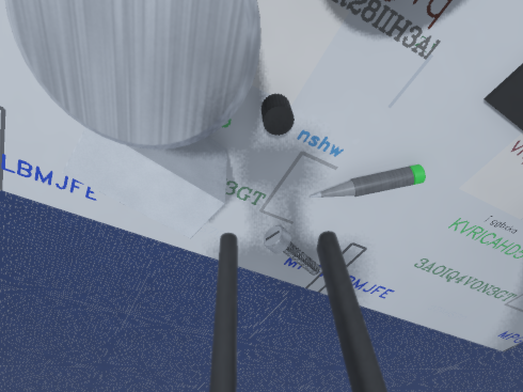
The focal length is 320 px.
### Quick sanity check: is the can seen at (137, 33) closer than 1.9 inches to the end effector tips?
nope

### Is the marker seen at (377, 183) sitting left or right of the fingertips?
right

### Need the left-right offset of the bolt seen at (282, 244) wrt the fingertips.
right by 1.0 inches

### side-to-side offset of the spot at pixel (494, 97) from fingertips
right by 6.1 inches

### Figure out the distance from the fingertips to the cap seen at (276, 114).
roughly 4.6 inches

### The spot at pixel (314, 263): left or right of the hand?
right

